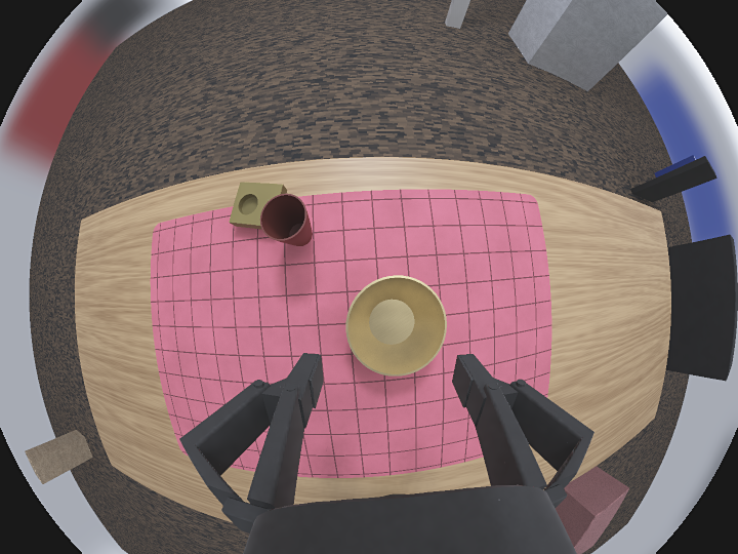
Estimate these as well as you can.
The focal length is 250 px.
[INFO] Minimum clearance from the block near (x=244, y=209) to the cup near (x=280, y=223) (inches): 0.6 inches
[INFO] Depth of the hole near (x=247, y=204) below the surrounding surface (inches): 0.4 inches
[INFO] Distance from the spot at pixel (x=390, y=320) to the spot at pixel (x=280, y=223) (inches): 6.9 inches
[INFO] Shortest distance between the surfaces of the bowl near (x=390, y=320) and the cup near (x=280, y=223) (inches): 3.3 inches
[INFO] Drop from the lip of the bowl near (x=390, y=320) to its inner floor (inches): 1.9 inches
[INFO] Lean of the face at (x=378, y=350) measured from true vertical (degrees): 34°
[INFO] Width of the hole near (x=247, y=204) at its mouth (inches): 1.2 inches
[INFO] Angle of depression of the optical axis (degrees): 85°
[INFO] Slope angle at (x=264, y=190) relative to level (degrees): 0°
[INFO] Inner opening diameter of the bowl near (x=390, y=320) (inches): 4.0 inches
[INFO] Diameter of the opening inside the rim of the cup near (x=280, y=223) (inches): 1.8 inches
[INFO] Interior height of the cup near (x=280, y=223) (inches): 2.9 inches
